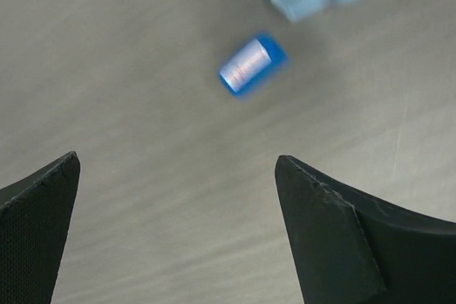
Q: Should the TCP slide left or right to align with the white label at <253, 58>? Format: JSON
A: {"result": "right"}
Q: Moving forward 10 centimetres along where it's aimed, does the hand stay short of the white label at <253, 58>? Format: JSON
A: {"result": false}
